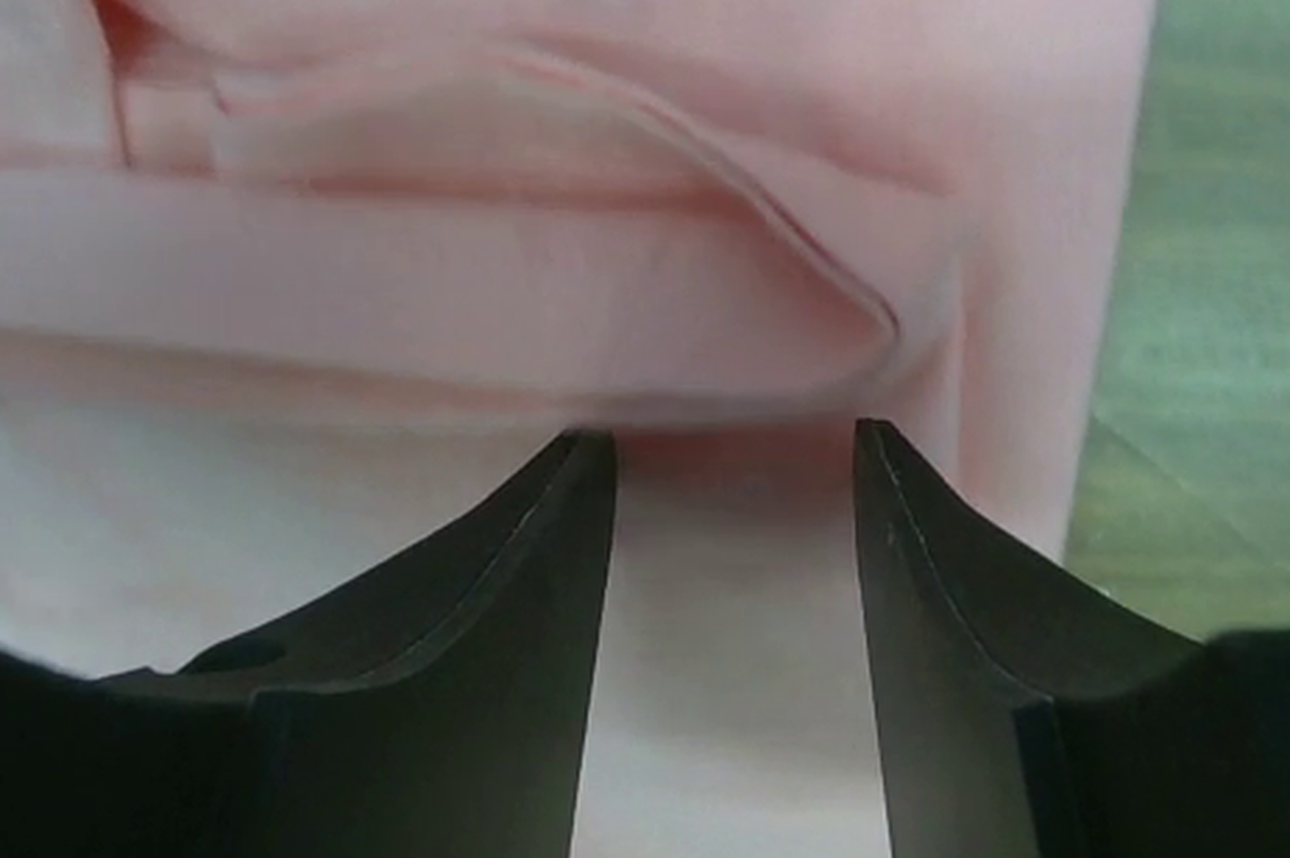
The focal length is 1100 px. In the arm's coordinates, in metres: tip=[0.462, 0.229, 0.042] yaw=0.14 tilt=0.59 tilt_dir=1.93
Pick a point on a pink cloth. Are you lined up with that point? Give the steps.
Pink cloth: at (436, 45)
Spot straight below the gripper: (735, 432)
Error right in the picture ≈ -0.038 m
Error up in the picture ≈ 0.053 m
Picture right, in the arm's axes = (cos(yaw), sin(yaw)) = (cos(0.14), sin(0.14)) = (0.990, 0.140)
Picture up, in the arm's axes = (-sin(yaw), cos(yaw)) = (-0.140, 0.990)
Move = error right × picture right + error up × picture up = -0.038 × (0.990, 0.140) + 0.053 × (-0.140, 0.990) = (-0.045, 0.047) m
Target = tip + move = (0.462, 0.229) + (-0.045, 0.047) = (0.417, 0.276) m
Length of the move = √((-0.045)² + 0.047²) = 0.065 m
Lined up (within 0.02 m)? 0.065 ≥ 0.02, so no
